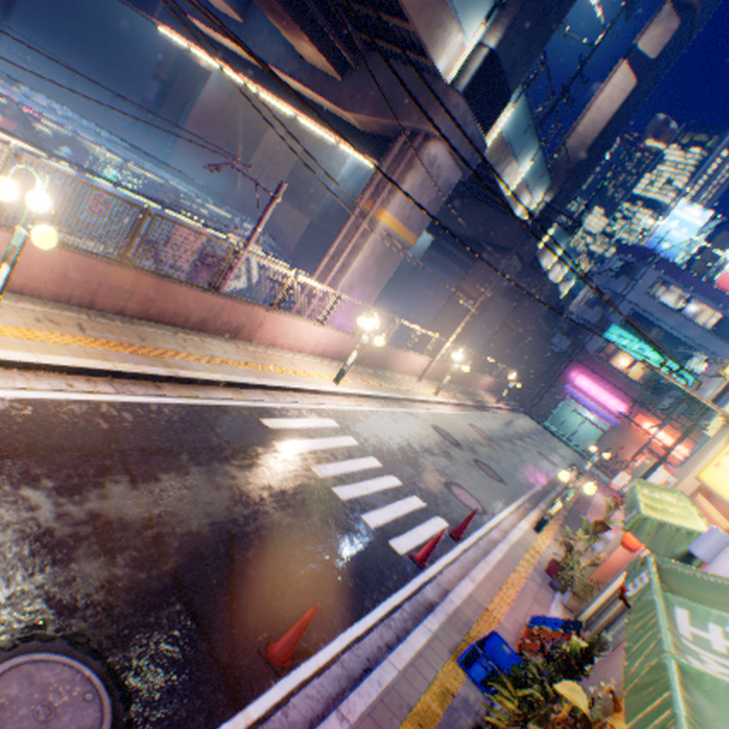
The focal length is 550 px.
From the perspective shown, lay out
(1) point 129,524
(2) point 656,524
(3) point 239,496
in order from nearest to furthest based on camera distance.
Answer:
(1) point 129,524 < (2) point 656,524 < (3) point 239,496

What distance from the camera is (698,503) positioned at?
404 inches

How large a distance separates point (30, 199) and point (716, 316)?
157ft

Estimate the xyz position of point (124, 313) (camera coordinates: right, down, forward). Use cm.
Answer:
(-489, -100, 1111)

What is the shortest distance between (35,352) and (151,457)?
234cm

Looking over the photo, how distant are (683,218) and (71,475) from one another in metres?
50.7

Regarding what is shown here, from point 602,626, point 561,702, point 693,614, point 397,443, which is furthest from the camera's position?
point 397,443

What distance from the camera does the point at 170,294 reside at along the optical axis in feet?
38.6

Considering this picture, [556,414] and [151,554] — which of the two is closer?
[151,554]

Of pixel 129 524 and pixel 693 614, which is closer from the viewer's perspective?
pixel 693 614

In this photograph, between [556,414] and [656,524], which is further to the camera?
[556,414]

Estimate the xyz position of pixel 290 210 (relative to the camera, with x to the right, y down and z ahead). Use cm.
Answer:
(-440, -885, 3306)

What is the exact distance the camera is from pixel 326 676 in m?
6.06

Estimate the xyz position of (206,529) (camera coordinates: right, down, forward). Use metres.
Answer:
(-2.14, 2.24, 7.14)

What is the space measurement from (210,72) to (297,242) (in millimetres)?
17992

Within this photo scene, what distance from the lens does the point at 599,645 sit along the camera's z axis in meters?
5.83

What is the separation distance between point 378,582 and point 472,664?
1.89 metres

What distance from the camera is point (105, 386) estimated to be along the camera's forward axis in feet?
28.8

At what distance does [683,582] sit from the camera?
190 inches

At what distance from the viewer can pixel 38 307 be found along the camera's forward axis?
367 inches

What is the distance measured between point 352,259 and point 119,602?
16.2 meters

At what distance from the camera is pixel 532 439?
116 ft

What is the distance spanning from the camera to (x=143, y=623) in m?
5.20
